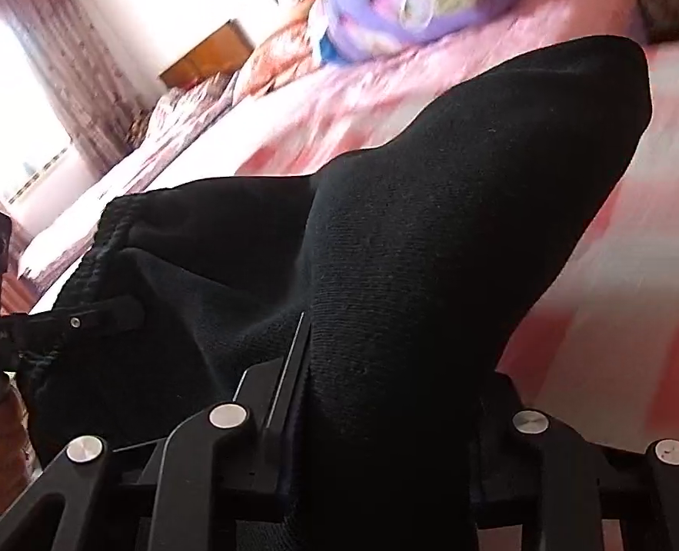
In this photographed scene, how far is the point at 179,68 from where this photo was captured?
142.56 inches

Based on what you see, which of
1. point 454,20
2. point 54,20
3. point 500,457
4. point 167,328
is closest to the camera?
point 500,457

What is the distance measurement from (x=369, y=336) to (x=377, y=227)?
0.04 meters

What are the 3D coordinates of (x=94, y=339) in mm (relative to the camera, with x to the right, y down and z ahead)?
(-148, 42, 259)

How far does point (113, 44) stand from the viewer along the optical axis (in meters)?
3.95

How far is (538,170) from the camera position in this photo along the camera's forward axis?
121 millimetres

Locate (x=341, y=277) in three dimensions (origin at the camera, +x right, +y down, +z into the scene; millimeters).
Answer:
(0, 1, 118)

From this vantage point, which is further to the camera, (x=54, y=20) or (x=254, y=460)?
(x=54, y=20)

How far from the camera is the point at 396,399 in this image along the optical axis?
0.09 metres

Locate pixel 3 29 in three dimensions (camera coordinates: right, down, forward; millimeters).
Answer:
(-3248, -2134, 3170)

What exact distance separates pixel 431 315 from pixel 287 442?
4.1cm

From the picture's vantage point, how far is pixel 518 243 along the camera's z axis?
0.377ft

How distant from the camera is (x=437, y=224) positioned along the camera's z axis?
4.53 inches

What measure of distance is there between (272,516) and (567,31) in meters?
1.03

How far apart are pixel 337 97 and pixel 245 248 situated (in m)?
1.12

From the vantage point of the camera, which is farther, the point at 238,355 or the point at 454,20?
the point at 454,20

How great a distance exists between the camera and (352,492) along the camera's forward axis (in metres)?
0.09

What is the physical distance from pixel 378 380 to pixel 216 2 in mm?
3321

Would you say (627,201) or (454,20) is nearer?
(627,201)

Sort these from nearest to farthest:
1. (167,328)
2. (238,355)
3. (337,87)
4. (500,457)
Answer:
1. (500,457)
2. (238,355)
3. (167,328)
4. (337,87)

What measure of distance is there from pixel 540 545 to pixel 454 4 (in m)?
1.27

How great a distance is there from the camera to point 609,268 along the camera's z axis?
247mm

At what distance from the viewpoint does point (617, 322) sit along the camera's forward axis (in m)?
0.22
